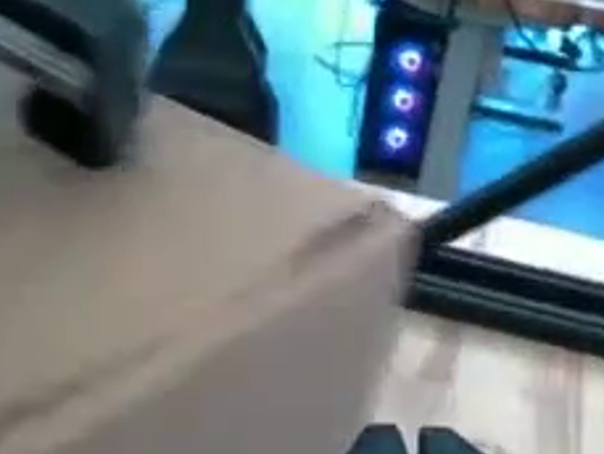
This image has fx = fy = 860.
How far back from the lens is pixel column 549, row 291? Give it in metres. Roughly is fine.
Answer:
0.63 metres
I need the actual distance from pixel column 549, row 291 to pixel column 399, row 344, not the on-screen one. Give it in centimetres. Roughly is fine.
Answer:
13 centimetres
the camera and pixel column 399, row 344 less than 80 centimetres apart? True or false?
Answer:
true
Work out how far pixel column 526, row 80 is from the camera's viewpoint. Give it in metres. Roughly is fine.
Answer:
2.97 metres
